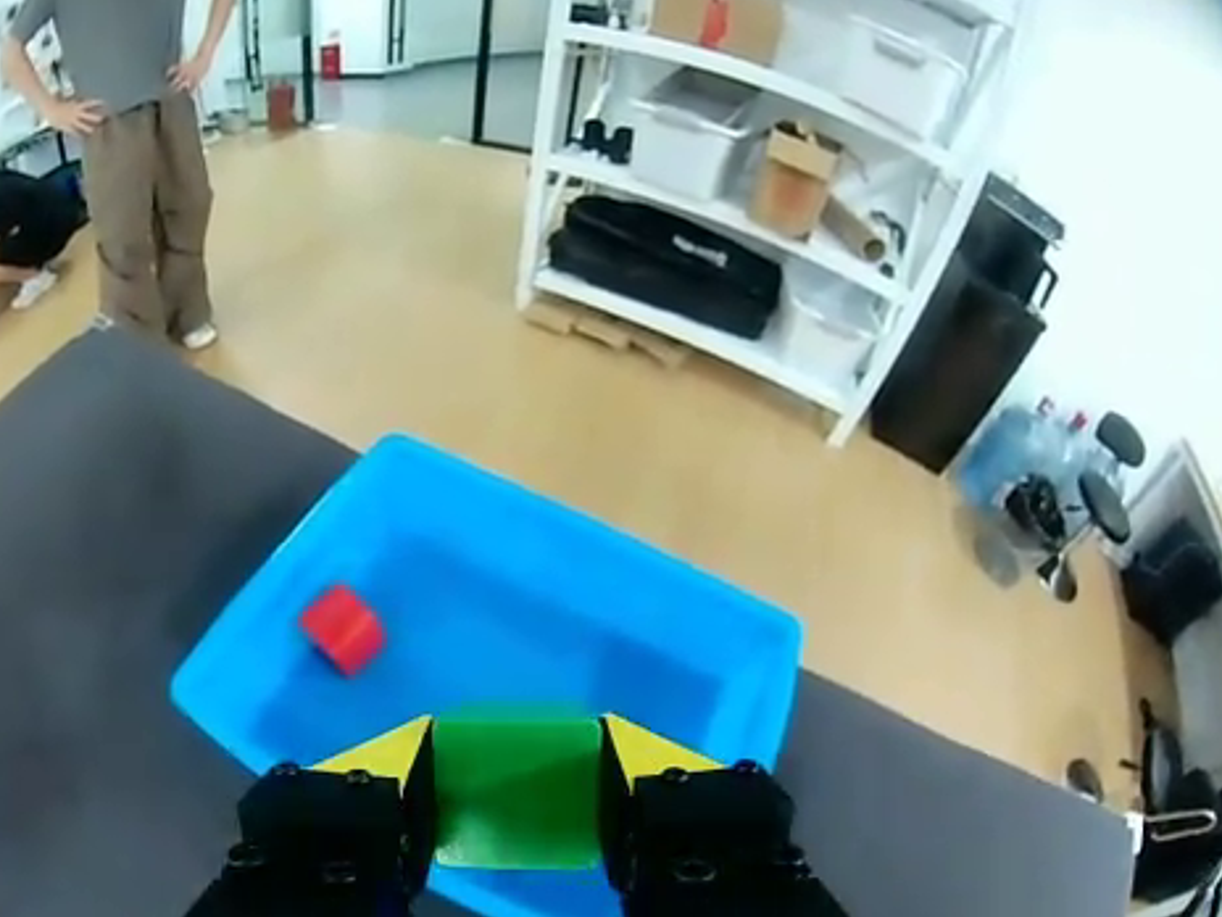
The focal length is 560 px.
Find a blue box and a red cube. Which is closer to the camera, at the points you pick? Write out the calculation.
Blue box: at (593, 625), depth ≈ 29.8 cm
Red cube: at (346, 631), depth ≈ 25.0 cm
Compare the depths: 25.0 < 29.8
Answer: red cube
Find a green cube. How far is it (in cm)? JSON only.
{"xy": [514, 789], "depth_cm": 10.3}
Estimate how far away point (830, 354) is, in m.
1.384
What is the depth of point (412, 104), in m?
2.721
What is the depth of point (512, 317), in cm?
169.0
